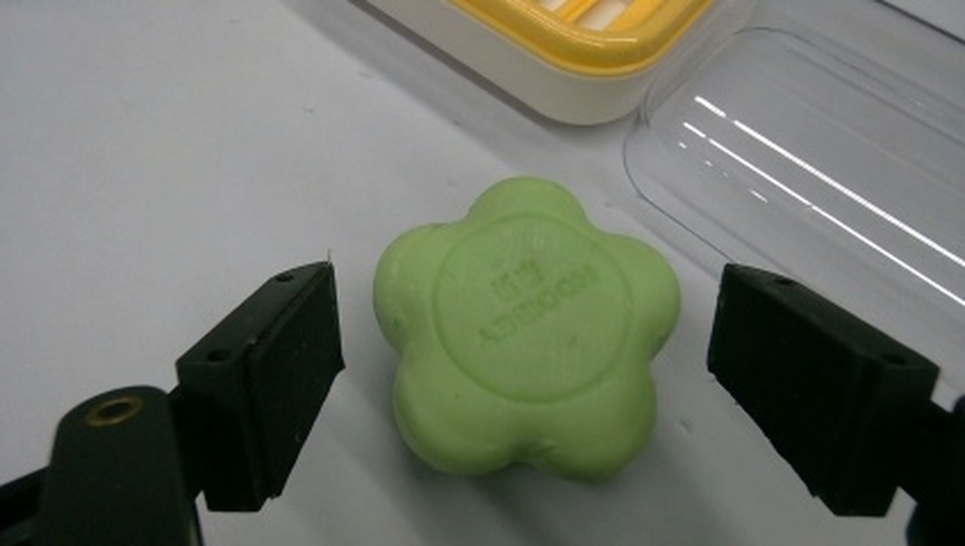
### Let's figure out how wide the green flower-shaped soap seen at [524, 326] is.
In reality, the green flower-shaped soap seen at [524, 326] is 5.9 centimeters wide.

### depth from camera for the green flower-shaped soap seen at [524, 326]
The green flower-shaped soap seen at [524, 326] lies at roughly 9.3 centimeters from the camera.

